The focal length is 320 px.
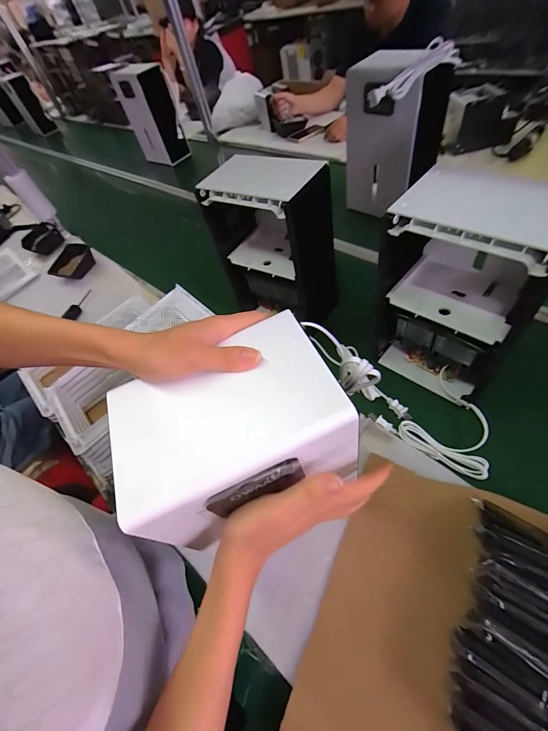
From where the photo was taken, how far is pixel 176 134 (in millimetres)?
1590

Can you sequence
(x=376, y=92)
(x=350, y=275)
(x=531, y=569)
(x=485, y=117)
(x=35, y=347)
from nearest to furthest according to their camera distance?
(x=35, y=347) → (x=531, y=569) → (x=376, y=92) → (x=350, y=275) → (x=485, y=117)

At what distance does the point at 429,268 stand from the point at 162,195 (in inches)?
51.44

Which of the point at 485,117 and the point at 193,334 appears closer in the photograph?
the point at 193,334

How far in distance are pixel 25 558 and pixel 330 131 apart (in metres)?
1.650

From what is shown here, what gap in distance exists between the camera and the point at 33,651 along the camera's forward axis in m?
0.157

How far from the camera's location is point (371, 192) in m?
0.998

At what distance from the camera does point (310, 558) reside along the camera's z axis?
47.1 centimetres

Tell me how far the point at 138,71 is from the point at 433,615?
206.0 cm

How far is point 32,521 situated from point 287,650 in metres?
0.411

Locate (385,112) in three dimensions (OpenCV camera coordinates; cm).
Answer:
(26.9, -61.0, 76.2)

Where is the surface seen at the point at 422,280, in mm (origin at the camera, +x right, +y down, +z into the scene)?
(260, -148, 554)

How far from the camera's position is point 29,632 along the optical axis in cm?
16.2

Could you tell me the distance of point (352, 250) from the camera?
0.886 meters

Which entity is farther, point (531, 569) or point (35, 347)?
point (531, 569)

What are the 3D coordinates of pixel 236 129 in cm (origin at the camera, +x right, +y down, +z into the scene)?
(-20.2, -125.7, 168.7)

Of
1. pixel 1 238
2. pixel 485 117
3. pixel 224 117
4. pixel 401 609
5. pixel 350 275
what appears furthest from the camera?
pixel 224 117

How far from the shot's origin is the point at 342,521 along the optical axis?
1.603 ft

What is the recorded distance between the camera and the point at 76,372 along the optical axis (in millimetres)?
670

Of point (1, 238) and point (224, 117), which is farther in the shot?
point (224, 117)

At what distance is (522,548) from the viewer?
1.319 ft

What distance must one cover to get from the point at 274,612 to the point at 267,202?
0.617m

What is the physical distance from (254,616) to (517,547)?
0.368 m
